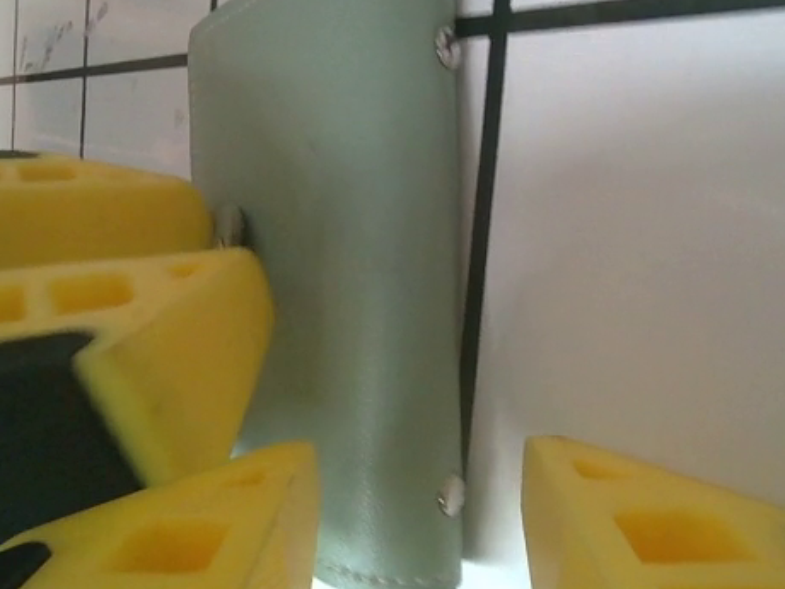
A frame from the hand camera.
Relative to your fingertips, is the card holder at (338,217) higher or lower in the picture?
higher
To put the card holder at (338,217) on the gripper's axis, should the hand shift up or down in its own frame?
up
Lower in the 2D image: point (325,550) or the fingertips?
point (325,550)
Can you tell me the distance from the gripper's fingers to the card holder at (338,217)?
4.4 centimeters
